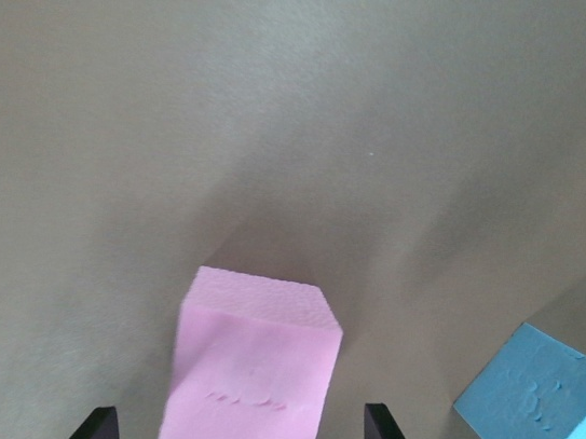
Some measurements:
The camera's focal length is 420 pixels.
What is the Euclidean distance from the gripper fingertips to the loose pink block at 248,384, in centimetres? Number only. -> 1.6
